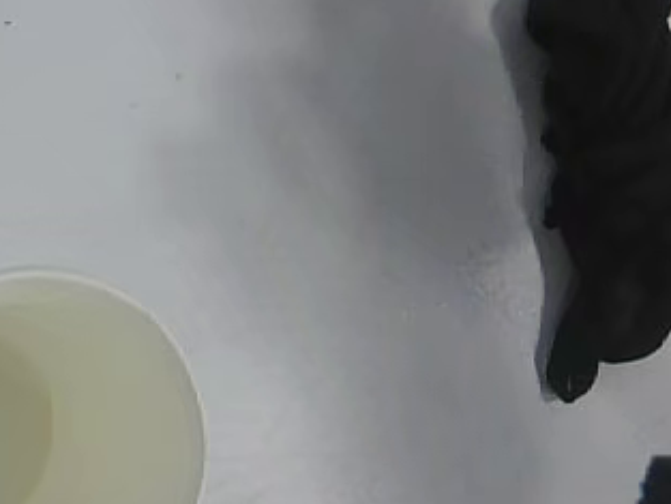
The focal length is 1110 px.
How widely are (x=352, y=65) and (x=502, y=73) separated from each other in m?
0.060

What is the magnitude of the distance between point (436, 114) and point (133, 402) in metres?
0.157

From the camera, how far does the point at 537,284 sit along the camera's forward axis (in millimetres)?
382

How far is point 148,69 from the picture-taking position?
312 millimetres

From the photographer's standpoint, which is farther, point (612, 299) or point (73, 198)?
point (612, 299)

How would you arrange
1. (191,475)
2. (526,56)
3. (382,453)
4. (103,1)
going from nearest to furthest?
(191,475), (103,1), (382,453), (526,56)

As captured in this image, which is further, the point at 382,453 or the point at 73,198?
the point at 382,453

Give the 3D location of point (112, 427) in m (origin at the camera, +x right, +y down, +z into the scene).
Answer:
(-0.054, 0.043, 0.264)

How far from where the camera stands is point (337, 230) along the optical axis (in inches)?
13.44

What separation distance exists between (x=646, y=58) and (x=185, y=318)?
17.4 cm

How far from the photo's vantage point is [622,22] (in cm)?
36.7

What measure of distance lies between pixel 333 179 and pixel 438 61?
0.191ft

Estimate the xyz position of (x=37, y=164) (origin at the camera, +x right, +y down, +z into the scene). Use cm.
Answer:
(-8.0, -2.4, 29.1)

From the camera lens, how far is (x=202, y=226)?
31.7cm

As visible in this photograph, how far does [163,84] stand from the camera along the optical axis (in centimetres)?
31.4

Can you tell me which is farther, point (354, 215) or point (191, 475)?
point (354, 215)

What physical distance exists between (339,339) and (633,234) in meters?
0.109

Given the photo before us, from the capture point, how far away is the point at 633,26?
0.368 m

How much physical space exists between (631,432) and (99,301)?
23.4 centimetres

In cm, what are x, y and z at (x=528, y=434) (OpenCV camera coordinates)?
(6.4, 6.1, 37.6)

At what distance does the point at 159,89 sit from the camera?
1.026ft

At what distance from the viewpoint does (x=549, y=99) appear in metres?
0.385

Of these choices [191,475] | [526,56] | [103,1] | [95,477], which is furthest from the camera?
[526,56]
